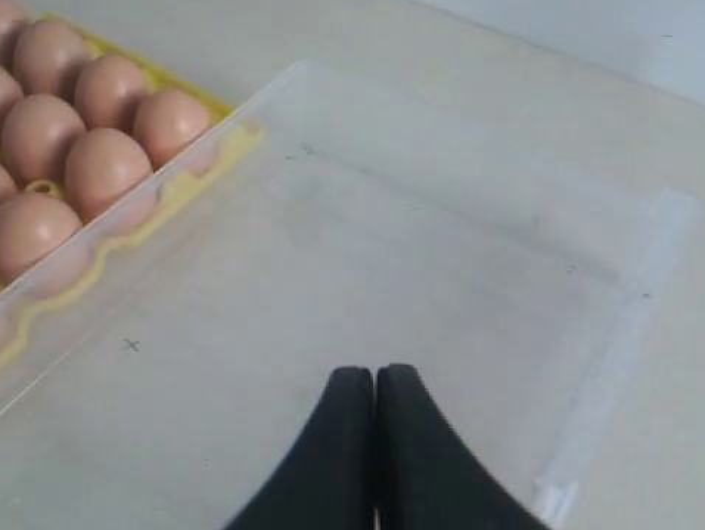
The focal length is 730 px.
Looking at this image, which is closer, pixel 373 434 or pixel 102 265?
pixel 373 434

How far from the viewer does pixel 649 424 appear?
36.8cm

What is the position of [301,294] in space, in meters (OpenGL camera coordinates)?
(-0.028, -0.016, -0.402)

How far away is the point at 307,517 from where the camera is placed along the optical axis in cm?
7.7

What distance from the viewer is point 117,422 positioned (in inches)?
13.73

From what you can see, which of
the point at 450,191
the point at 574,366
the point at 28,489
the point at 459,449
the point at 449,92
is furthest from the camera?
the point at 449,92

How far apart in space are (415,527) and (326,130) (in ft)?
1.358

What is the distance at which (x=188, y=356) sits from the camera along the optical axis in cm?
37.4

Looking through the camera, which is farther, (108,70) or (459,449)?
(108,70)

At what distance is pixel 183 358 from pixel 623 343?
0.232 m

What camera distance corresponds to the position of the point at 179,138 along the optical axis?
386mm

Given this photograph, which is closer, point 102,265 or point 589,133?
point 102,265

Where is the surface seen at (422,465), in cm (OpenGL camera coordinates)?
(0.8, -2.3, -8.7)

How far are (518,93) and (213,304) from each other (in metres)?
0.284

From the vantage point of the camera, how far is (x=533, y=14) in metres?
0.552

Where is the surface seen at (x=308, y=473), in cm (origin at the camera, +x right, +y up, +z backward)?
(-0.5, -2.4, -8.6)

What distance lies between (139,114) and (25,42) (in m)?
0.084

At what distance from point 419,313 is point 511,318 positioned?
1.99 inches

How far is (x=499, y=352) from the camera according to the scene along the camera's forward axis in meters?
0.387

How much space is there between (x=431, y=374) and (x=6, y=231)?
0.214 meters

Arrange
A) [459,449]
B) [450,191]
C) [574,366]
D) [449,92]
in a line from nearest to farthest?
1. [459,449]
2. [574,366]
3. [450,191]
4. [449,92]

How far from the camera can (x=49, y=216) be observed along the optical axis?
339 millimetres

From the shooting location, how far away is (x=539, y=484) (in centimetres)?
32.7
